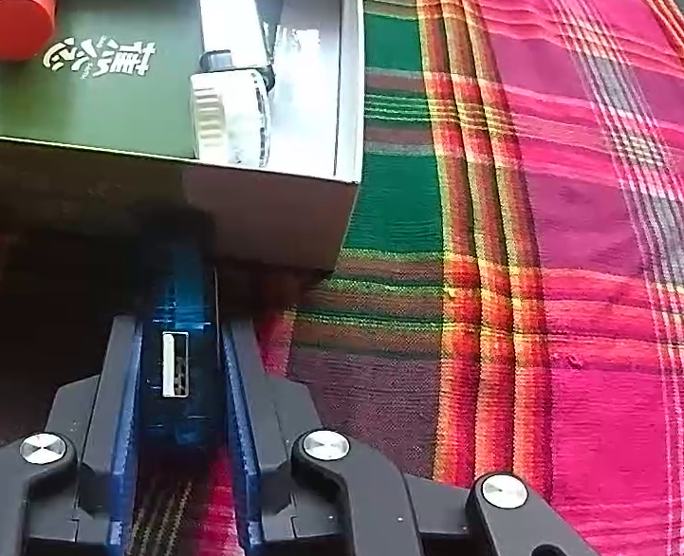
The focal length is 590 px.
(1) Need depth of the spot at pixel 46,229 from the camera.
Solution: 13.6 centimetres
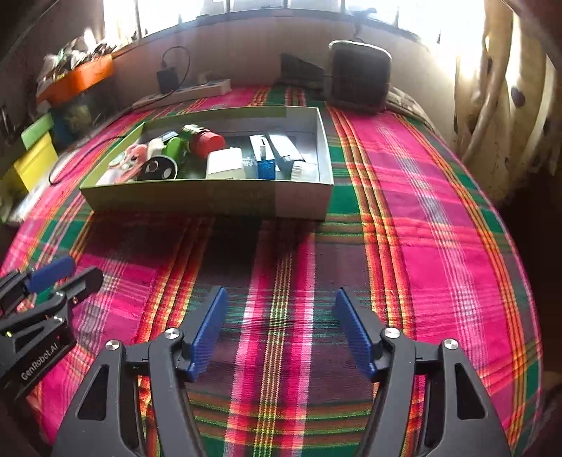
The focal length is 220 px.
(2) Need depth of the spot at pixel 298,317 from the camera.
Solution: 11.6 centimetres
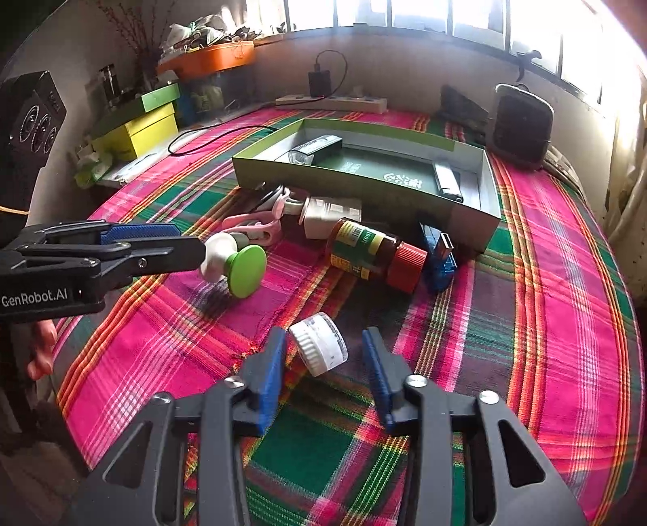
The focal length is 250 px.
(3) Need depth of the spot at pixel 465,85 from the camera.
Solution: 36.5 centimetres
